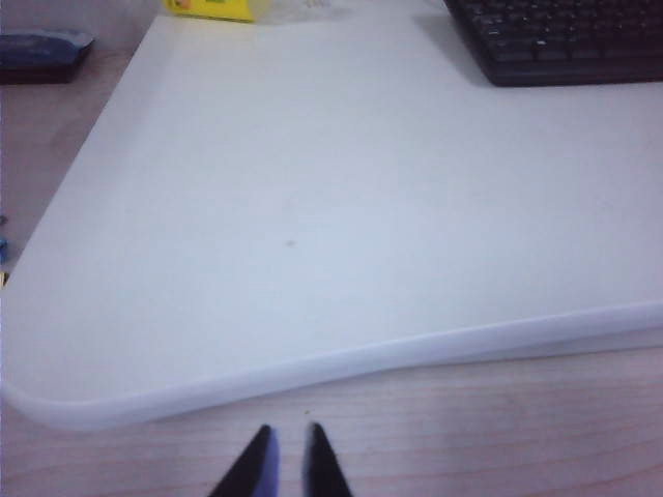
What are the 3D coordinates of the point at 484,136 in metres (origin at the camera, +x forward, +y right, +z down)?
(0.282, 0.086, -0.068)

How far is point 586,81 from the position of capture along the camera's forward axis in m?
0.33

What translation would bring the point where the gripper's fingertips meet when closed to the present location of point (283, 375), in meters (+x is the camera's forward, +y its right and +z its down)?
(0.076, -0.011, 0.008)

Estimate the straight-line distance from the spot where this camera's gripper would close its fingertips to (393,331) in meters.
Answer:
0.09

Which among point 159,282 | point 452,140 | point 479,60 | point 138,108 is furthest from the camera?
point 479,60

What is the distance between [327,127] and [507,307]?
0.523ft

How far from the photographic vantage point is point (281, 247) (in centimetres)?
21.4

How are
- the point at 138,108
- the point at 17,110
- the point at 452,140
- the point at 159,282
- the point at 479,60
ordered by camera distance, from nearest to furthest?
the point at 159,282 < the point at 452,140 < the point at 138,108 < the point at 479,60 < the point at 17,110

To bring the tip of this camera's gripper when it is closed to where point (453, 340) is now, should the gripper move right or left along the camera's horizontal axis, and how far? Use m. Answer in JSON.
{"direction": "right", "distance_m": 0.053}

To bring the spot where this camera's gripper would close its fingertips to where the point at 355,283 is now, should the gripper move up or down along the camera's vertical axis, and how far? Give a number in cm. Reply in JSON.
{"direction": "up", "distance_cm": 2.4}

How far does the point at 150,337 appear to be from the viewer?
7.05 inches

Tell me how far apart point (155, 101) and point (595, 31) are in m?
0.31

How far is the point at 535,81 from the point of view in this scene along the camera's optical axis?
32.8cm

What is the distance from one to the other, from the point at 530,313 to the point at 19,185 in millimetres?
350

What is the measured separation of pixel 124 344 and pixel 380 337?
0.10 meters

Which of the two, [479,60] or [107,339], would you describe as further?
[479,60]

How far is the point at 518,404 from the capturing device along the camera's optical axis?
0.22m

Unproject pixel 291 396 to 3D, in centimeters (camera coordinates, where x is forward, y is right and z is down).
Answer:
(22.3, -2.3, 6.9)

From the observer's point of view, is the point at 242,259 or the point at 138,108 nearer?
the point at 242,259

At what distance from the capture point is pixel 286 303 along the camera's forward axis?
0.624 ft

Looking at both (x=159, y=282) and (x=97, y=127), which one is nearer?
(x=159, y=282)

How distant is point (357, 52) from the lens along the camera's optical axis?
14.67 inches

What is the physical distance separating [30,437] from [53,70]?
37.9 cm

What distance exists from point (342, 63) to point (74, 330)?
0.879 feet

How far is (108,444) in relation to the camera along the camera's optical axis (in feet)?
0.68

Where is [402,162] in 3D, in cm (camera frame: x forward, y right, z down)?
(26.3, 3.5, -4.9)

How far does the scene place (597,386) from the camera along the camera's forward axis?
228 millimetres
